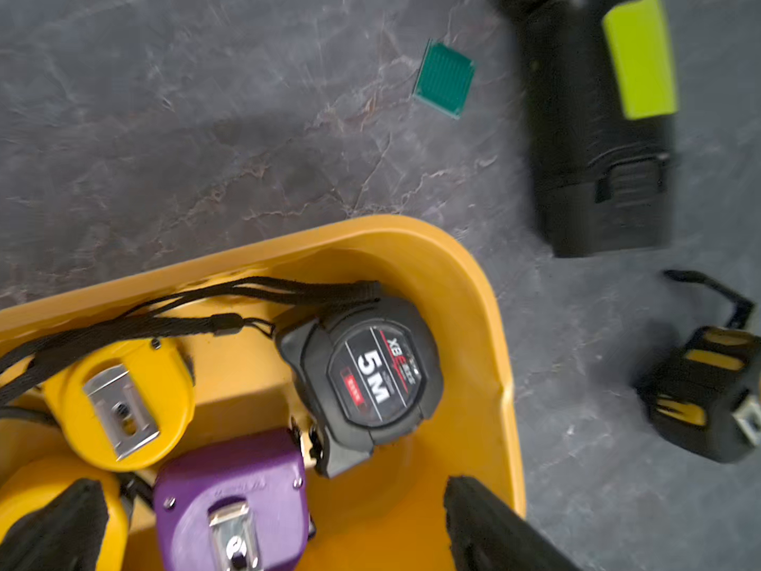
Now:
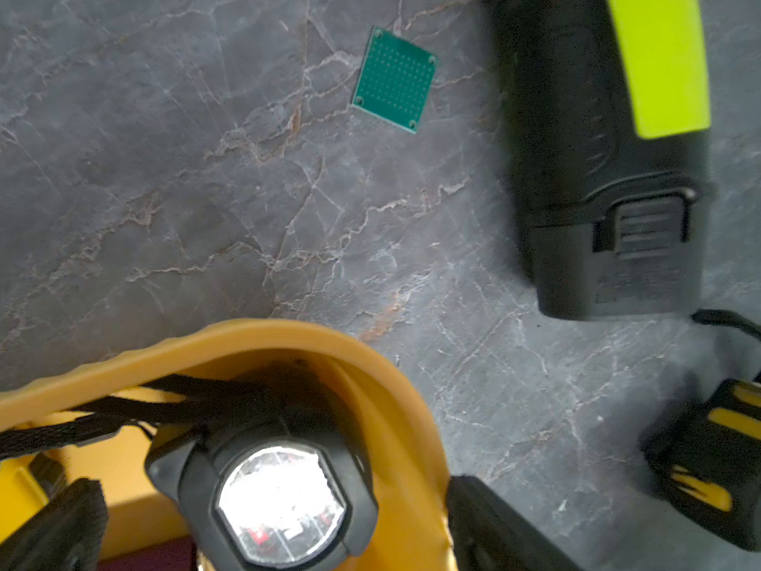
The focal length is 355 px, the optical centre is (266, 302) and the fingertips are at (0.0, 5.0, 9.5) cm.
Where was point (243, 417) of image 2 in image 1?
[350, 304]
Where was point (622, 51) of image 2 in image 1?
[613, 58]
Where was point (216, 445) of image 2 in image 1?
[330, 323]
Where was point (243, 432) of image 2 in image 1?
[352, 314]
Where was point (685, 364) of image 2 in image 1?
[665, 317]
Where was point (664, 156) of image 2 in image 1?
[644, 132]
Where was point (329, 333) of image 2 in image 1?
[427, 226]
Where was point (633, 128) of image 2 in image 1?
[622, 111]
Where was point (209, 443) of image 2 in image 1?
[325, 322]
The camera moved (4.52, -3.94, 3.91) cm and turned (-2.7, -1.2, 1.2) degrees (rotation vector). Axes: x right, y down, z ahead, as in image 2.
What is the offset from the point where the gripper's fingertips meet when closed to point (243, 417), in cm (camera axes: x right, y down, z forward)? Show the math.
Same point in image 1: (350, 304)
Lens distortion: small
Without the rotation = (350, 304) rotated by (2.7, 1.2, -1.2) degrees = (358, 285)
Disparity in y = 285 − 417 = -132 px
Pixels from centre = 285 − 302 = -17 px
Depth = (focal length × move down − pixels from centre × move ahead) ÷ disparity = (355 × (-3.94) − (-17) × 3.91) ÷ (-132) = (-1398.7 − (-66.47)) ÷ (-132) = -1332.23 ÷ (-132) = 10.1 cm
Right of the camera ≈ -0.6 cm
Down from the camera ≈ 3.1 cm
From the fingertips = (right, down, depth) − fingertips = (-0.6, 3.1, 10.1) − (0.0, 5.0, 9.5) = (-0.6, -1.9, 0.6) cm
Between the fingers? maybe
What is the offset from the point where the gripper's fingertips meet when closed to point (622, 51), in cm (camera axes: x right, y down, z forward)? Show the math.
Same point in image 1: (613, 58)
Lens distortion: small, but non-square pixels can throw off triangulation
Depth ≈ 11.6 cm
Right of the camera ≈ 11.7 cm
Down from the camera ≈ -7.7 cm
From the fingertips = (right, down, depth) − fingertips = (11.7, -7.7, 11.6) − (0.0, 5.0, 9.5) = (11.7, -12.7, 2.1) cm
Between the fingers? no
